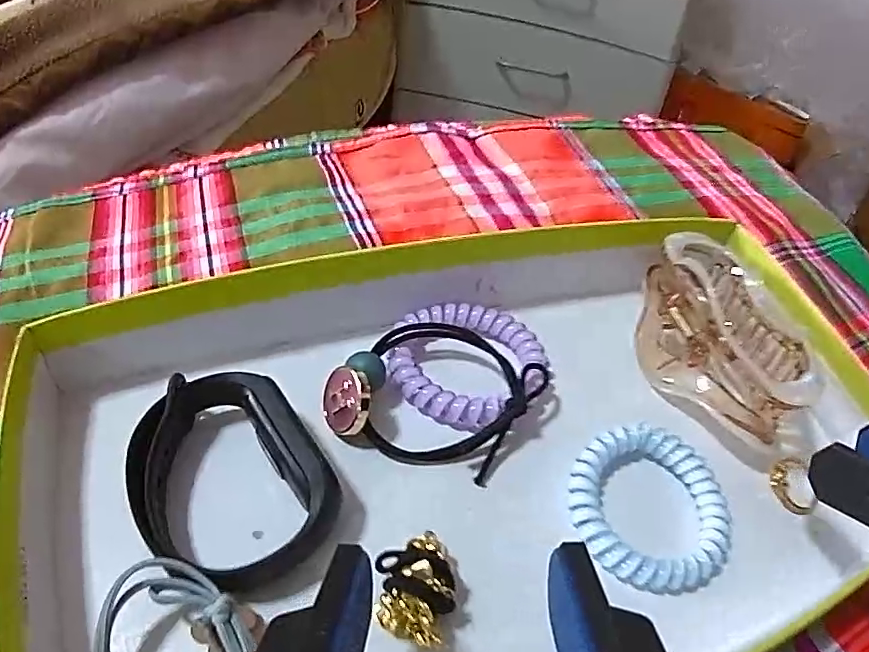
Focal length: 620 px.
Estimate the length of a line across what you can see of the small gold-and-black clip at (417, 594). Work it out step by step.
Physical size ≈ 2.8 cm
Edges: (417, 537), (417, 644)
Apparent size = 644 − 537 = 107 px
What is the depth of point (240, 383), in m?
0.169
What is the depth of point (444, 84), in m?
0.808
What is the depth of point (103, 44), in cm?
36.0
